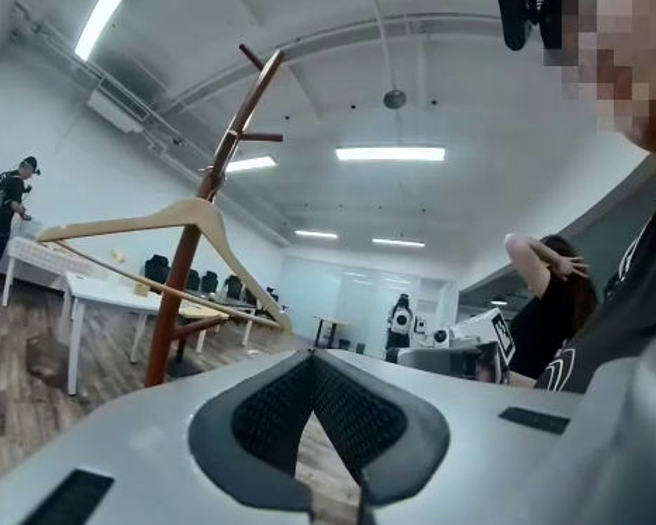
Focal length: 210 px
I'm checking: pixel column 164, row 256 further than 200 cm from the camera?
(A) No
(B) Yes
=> B
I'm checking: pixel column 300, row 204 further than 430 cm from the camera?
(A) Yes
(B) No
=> A
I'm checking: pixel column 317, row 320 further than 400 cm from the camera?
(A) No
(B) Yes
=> B
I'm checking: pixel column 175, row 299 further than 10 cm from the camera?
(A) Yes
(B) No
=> A
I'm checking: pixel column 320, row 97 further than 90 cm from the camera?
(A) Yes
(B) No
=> A
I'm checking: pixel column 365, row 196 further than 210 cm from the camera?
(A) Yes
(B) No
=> A
